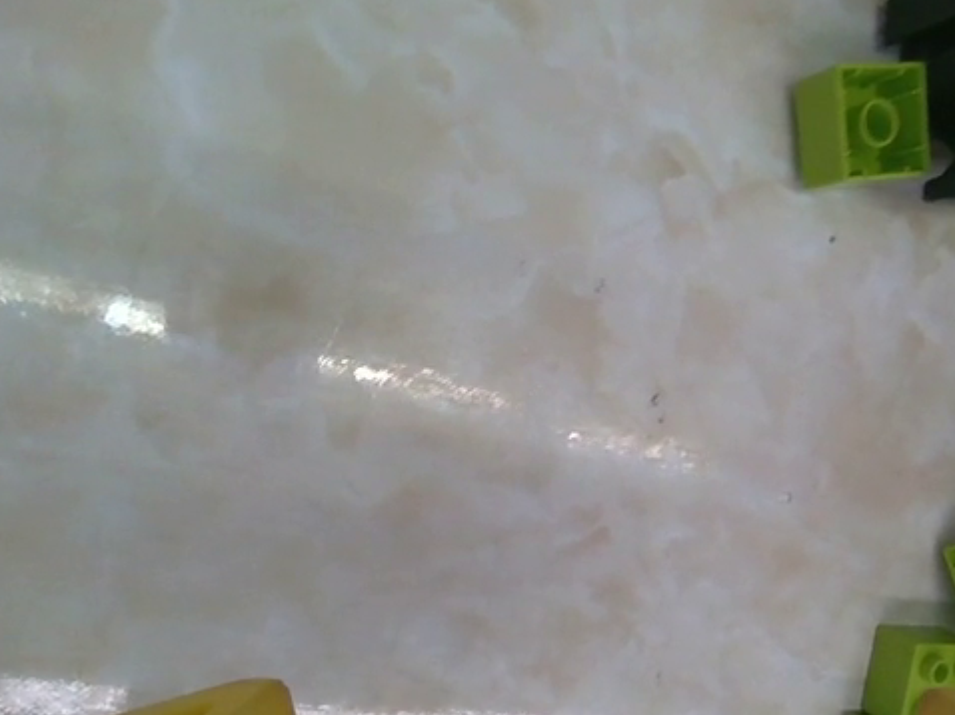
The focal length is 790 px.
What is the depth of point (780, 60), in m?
0.23
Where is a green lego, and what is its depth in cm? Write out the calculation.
Position in the image: (862, 126)
Edges: (795, 129), (927, 118)
Apparent span = sqrt((927 - 795)**2 + (129 - 118)**2) = 132 px
True span ~ 3.8 cm
Distance = focal length * true span / apparent span = 790 * 3.8 / 132 = 22.7 cm
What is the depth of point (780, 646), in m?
0.26
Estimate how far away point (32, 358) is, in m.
0.17
